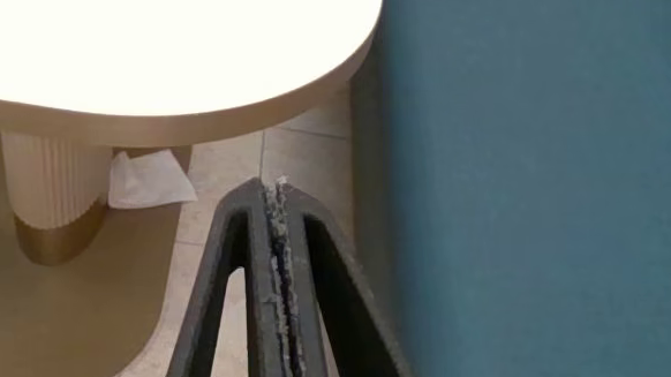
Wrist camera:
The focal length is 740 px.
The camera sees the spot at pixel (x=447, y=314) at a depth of 67.5 cm.
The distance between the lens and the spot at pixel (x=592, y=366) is 66.8 cm.
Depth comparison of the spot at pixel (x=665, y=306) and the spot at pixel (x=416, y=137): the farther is the spot at pixel (x=416, y=137).
